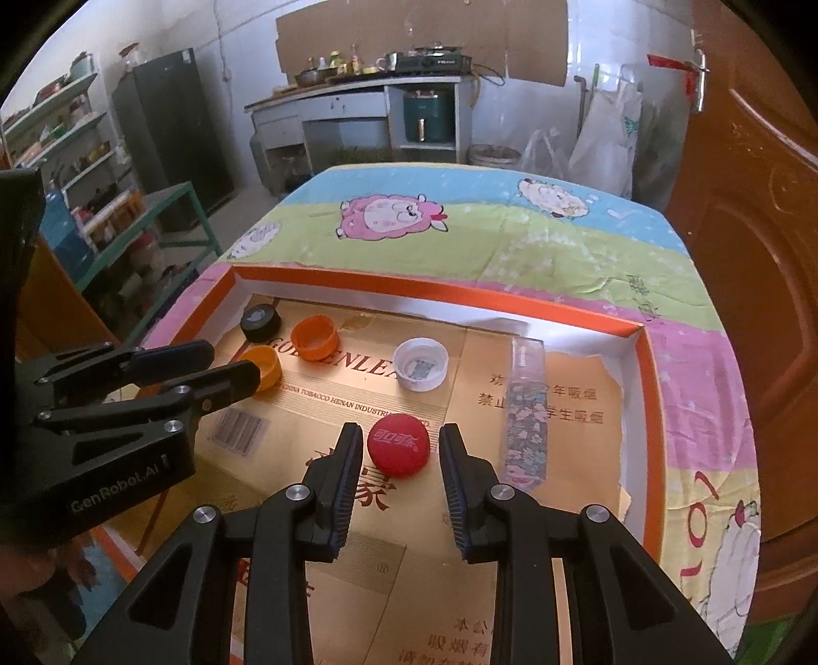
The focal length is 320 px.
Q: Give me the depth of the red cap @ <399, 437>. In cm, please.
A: Around 14.2 centimeters.
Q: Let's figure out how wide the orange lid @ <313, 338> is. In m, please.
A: I'd put it at 0.029 meters.
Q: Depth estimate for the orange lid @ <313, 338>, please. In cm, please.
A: Roughly 19.9 centimeters from the viewpoint.
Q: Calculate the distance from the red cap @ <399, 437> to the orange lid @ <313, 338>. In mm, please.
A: Around 93 millimeters, point to point.
